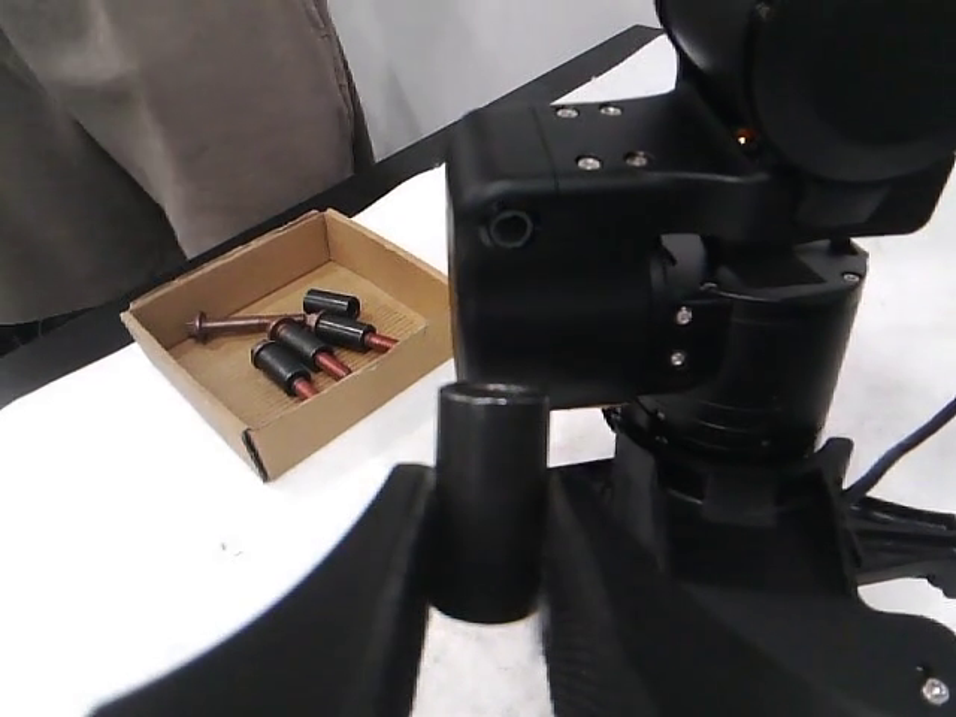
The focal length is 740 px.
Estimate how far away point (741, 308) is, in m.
0.162
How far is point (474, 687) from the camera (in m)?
0.293
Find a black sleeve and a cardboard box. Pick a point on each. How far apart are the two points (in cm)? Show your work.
Black sleeve: pixel (486, 501), depth ≈ 10.8 cm
Cardboard box: pixel (286, 435), depth ≈ 37.5 cm
Offset in the image plane ≈ 10.4 cm
Depth offset = 37.5 - 10.8 = 26.7 cm
Total distance = sqrt(offset in the image plane^2 + depth offset^2) = sqrt(10.4^2 + 26.7^2) = 28.7 cm
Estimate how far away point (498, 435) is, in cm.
10.7
